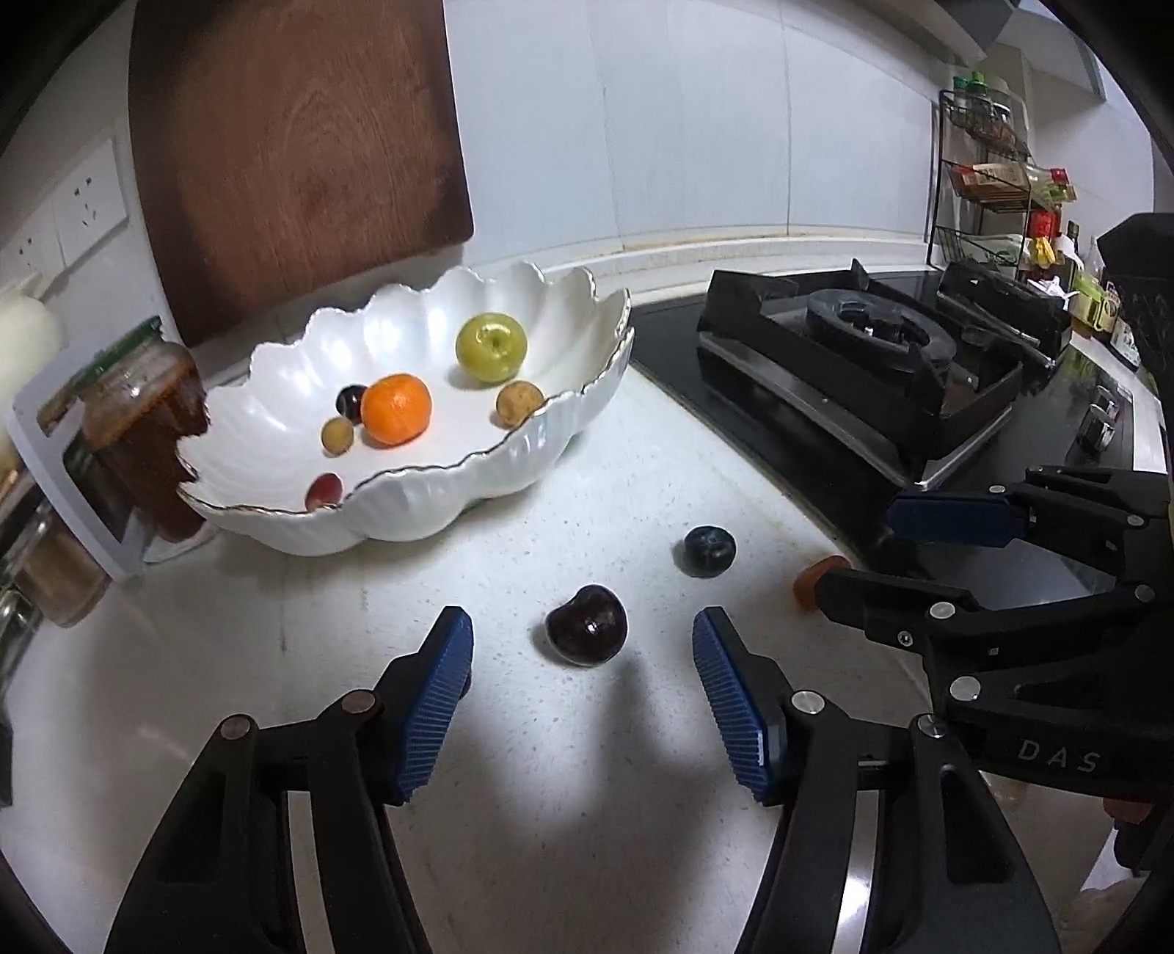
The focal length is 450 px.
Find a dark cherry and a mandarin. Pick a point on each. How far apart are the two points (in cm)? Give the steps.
Dark cherry: pixel (587, 635), depth ≈ 14.9 cm
Mandarin: pixel (396, 408), depth ≈ 24.3 cm
Difference in the image plane ≈ 14.7 cm
Depth difference = 24.3 − 14.9 = 9.4 cm
Total distance = √(difference in the image plane² + depth difference²) = √(14.7² + 9.4²) = 17.4 cm
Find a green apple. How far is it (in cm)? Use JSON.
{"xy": [491, 346], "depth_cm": 27.3}
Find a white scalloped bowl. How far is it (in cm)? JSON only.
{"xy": [412, 505], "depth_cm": 15.3}
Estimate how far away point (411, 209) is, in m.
0.280
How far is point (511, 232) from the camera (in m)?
0.358
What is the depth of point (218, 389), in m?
0.230
